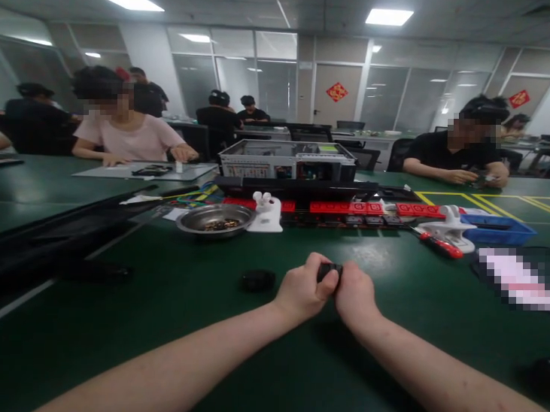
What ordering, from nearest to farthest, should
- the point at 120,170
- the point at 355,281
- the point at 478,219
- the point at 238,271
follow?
the point at 355,281 < the point at 238,271 < the point at 478,219 < the point at 120,170

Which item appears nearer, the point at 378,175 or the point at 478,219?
the point at 478,219

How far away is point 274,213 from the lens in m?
0.594

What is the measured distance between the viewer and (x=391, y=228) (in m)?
0.561

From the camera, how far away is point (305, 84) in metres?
5.262

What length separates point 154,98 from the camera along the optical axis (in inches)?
226.87

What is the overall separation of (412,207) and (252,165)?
0.489 metres

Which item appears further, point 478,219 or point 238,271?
point 478,219

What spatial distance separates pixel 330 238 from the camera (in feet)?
1.770

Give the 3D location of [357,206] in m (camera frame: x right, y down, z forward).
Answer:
(0.221, 0.003, 0.600)

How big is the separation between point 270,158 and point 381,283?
20.78 inches

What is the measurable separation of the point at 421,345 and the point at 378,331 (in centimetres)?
4.3

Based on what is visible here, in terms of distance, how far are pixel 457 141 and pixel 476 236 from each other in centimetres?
94.9

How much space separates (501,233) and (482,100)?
103.2cm

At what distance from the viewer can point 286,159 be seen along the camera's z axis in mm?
699

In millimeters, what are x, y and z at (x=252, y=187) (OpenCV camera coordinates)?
(-57, -69, 689)

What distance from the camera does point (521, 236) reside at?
17.79 inches

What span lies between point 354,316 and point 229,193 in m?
0.497

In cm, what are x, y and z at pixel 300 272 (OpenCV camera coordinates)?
(3.5, 11.5, 30.3)

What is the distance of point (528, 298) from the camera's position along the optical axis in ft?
1.001

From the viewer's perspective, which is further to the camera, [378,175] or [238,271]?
[378,175]

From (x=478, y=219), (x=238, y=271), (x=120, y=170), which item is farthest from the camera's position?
(x=120, y=170)

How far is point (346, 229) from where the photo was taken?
56.6 cm
